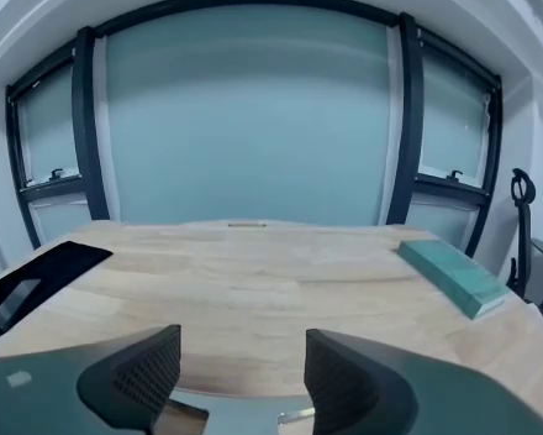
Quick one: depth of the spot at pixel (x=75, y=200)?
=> The distance from the camera to the spot at pixel (x=75, y=200) is 81.0 centimeters.
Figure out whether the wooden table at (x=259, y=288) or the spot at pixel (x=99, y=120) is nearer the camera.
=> Of the two, the spot at pixel (x=99, y=120) and the wooden table at (x=259, y=288), the one nearest the camera is the wooden table at (x=259, y=288).
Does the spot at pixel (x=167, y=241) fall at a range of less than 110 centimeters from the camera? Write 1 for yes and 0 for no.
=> 1
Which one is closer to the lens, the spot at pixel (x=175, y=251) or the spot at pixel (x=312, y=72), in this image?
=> Between the spot at pixel (x=175, y=251) and the spot at pixel (x=312, y=72), the one closer to the camera is the spot at pixel (x=175, y=251).
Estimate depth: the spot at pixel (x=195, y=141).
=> The spot at pixel (x=195, y=141) appears at a camera distance of 82.1 centimeters.
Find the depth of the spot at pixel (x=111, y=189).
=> The spot at pixel (x=111, y=189) sits 83.4 centimeters from the camera.
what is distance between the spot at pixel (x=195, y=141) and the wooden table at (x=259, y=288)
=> The estimated distance from the wooden table at (x=259, y=288) to the spot at pixel (x=195, y=141) is 78.8 centimeters.
